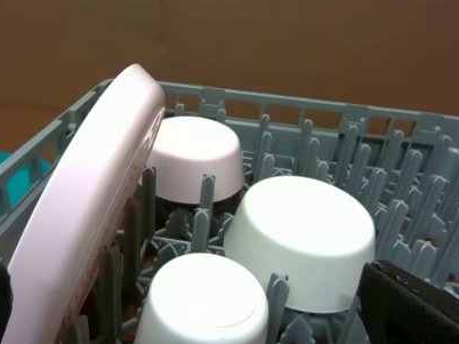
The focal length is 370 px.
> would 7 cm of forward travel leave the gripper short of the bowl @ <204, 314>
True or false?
false
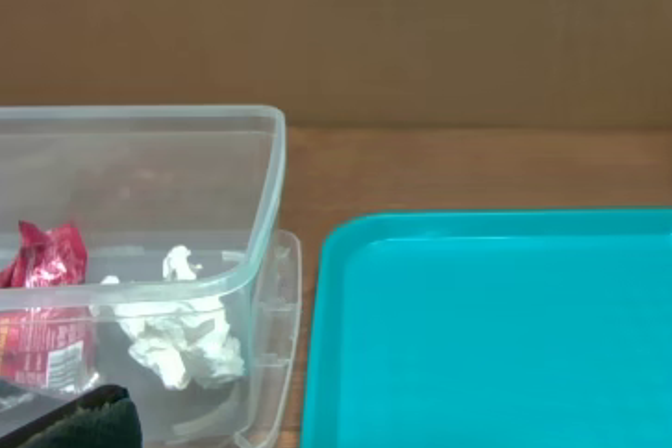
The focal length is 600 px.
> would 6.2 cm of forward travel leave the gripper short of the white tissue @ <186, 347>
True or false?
true
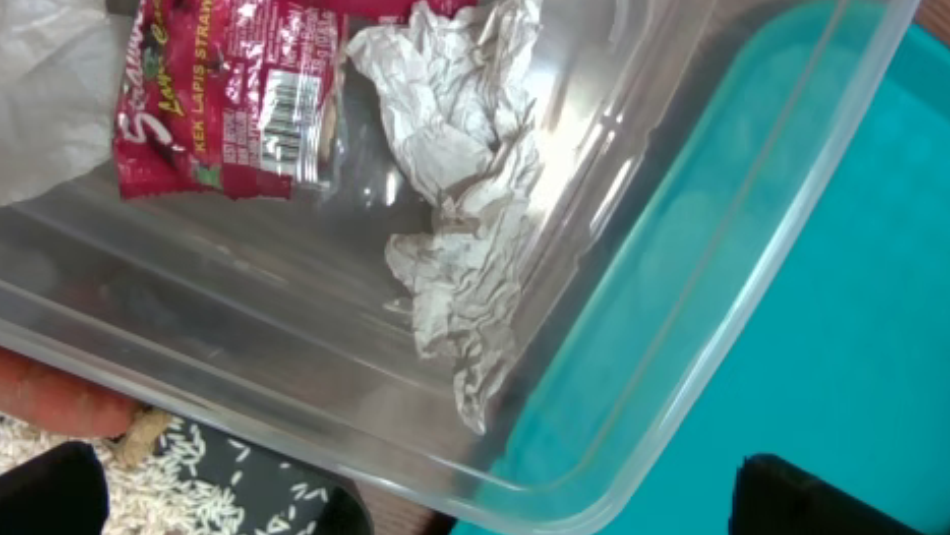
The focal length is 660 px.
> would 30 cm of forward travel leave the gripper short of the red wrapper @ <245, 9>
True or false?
false
